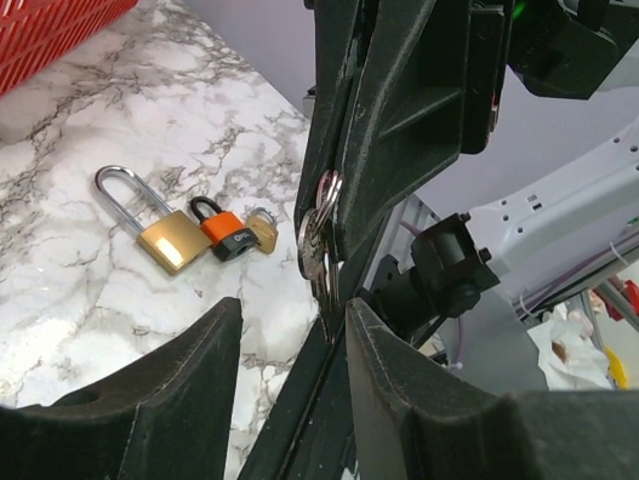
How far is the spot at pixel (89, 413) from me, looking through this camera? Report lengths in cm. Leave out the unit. 6
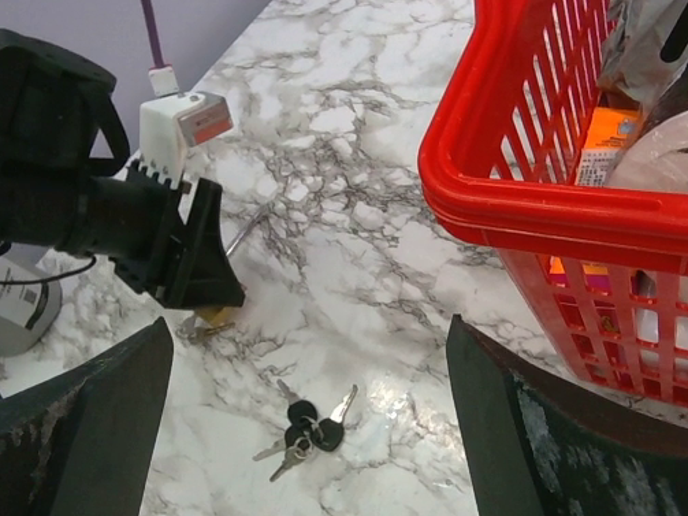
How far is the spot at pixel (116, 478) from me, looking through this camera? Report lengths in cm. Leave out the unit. 11
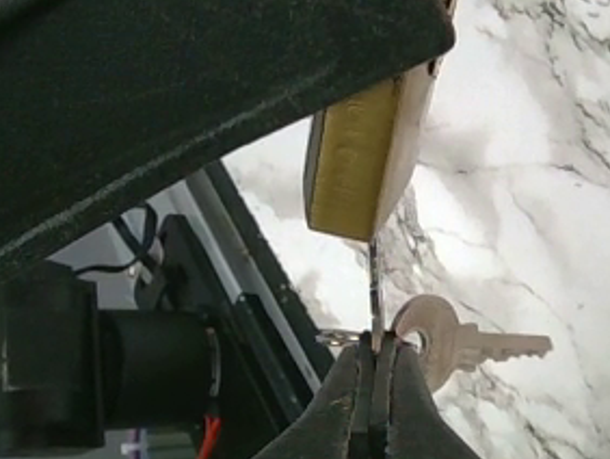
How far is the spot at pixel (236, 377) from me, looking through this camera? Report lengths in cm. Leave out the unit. 45
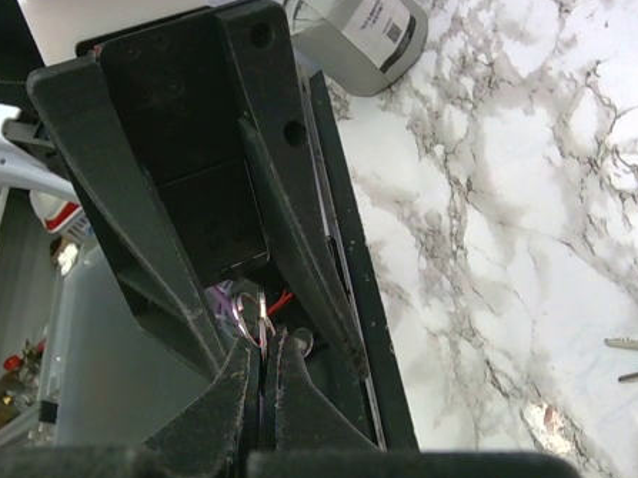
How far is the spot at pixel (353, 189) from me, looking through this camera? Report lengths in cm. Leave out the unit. 54
